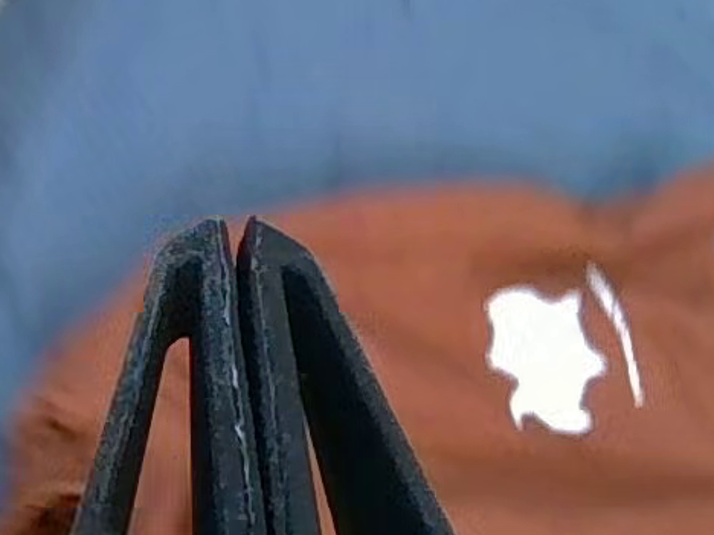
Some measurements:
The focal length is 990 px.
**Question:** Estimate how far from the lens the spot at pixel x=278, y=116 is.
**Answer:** The camera is 0.508 meters from the spot at pixel x=278, y=116.

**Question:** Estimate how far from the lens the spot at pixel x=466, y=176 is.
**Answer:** The camera is 0.549 meters from the spot at pixel x=466, y=176.

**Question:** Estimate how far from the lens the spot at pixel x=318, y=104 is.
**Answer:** The camera is 0.523 meters from the spot at pixel x=318, y=104.

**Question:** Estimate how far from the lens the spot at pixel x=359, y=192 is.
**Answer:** The camera is 0.471 meters from the spot at pixel x=359, y=192.

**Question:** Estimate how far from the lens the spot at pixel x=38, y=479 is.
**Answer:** The camera is 0.339 meters from the spot at pixel x=38, y=479.

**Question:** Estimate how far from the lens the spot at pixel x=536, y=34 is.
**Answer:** The camera is 0.614 meters from the spot at pixel x=536, y=34.

